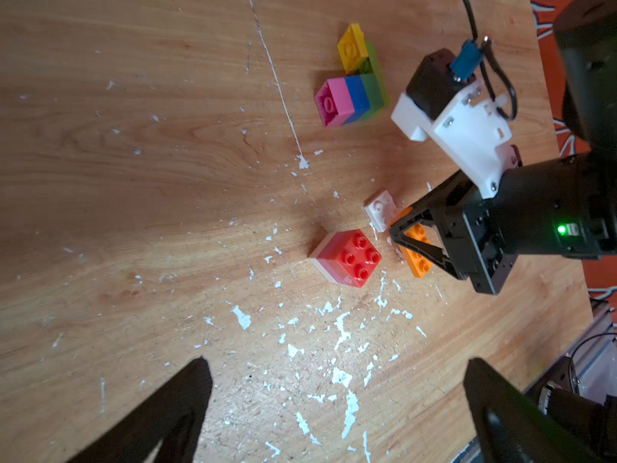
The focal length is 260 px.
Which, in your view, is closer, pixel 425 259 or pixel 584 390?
pixel 425 259

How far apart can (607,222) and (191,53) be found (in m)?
0.30

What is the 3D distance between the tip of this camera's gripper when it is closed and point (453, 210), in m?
0.13

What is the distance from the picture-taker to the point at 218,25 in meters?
0.23

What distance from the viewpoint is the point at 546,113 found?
1.454 ft

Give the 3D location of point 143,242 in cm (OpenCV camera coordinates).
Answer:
(-11.7, 0.7, 20.1)

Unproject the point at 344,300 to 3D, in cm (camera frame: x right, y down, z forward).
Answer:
(3.8, 6.4, 25.8)

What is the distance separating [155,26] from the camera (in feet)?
0.70

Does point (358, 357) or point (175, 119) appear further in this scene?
point (358, 357)

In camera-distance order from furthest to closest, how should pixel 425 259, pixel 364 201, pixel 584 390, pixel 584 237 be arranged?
pixel 584 390 → pixel 364 201 → pixel 425 259 → pixel 584 237

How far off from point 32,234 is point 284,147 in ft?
0.58

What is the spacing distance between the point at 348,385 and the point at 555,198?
22.1 centimetres

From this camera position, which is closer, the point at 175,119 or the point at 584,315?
the point at 175,119

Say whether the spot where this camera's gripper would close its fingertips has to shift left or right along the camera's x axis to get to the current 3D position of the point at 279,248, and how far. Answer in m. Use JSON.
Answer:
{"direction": "left", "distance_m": 0.035}

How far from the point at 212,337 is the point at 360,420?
163 mm

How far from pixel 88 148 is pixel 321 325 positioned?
218 mm

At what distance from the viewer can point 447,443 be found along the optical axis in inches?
11.54

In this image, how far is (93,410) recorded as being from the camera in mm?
185

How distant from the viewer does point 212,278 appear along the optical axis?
21.6 centimetres

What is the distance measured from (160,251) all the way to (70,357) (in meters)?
0.08

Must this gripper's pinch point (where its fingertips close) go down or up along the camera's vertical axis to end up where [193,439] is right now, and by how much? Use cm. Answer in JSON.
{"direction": "down", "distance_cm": 1.7}

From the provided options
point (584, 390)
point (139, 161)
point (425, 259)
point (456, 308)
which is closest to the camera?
point (139, 161)

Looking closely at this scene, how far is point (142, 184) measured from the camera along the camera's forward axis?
0.20 m

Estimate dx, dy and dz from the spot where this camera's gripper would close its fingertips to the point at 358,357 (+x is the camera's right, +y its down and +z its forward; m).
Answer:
(0.041, 0.070, 0.162)

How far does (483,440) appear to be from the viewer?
0.08 m

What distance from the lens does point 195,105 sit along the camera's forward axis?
220mm

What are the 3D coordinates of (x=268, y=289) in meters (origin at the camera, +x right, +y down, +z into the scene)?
(-0.033, 0.047, 0.231)
